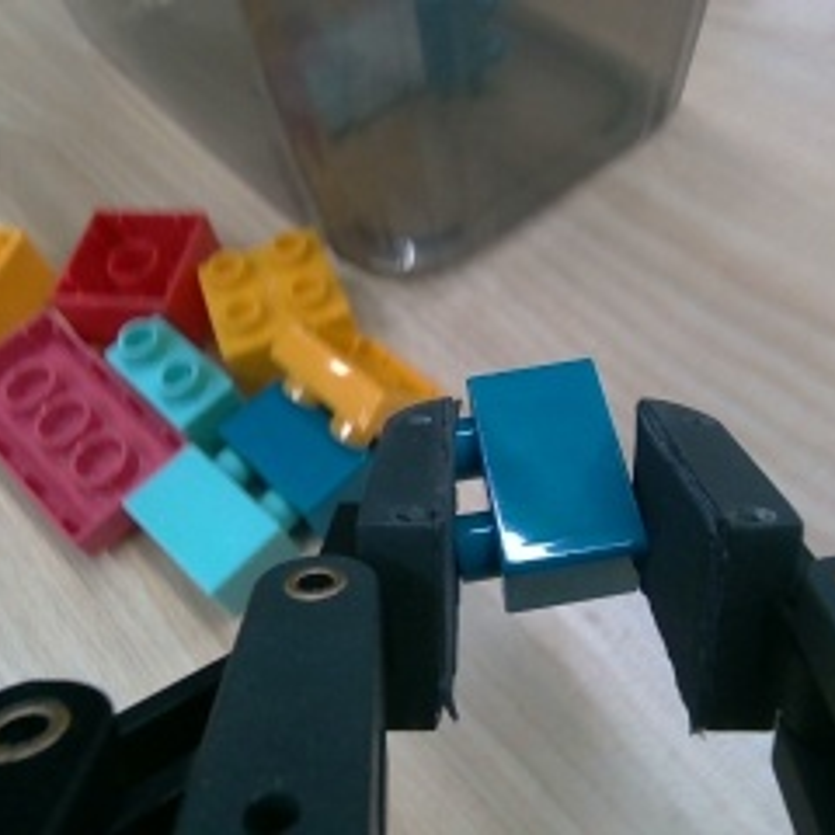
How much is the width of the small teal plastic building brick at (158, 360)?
0.016 m
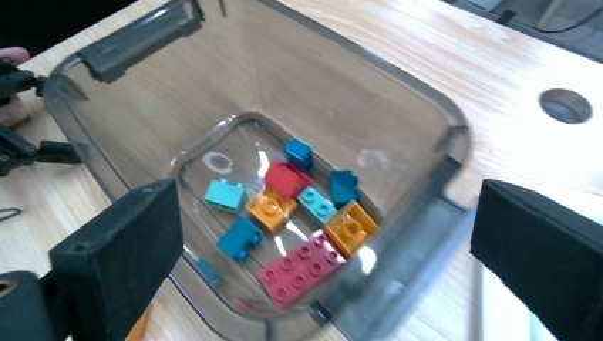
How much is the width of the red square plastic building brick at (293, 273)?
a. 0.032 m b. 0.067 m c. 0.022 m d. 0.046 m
a
